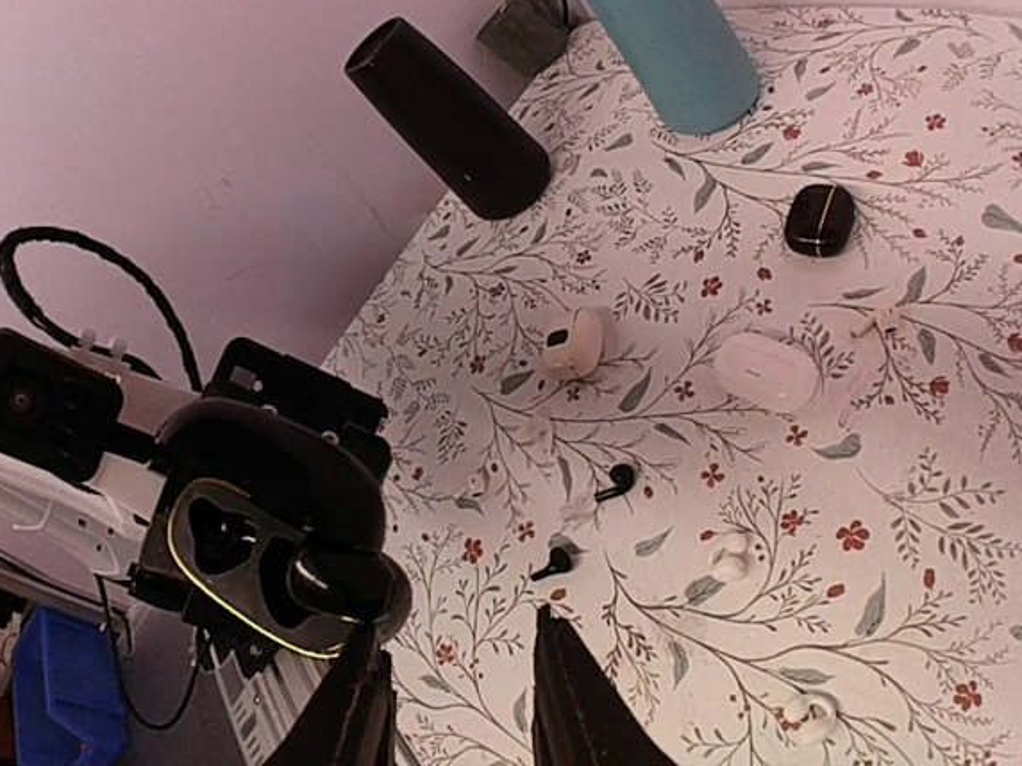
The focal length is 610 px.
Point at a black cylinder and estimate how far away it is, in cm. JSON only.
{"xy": [436, 106], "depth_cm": 50.8}
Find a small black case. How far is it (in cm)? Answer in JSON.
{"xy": [820, 216], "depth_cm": 33.0}
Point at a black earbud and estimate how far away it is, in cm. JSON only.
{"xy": [622, 475], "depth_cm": 35.7}
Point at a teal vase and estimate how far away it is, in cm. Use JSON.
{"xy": [678, 43], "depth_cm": 40.0}
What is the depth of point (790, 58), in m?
0.44
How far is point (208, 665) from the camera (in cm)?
54.3
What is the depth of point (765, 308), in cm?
35.6
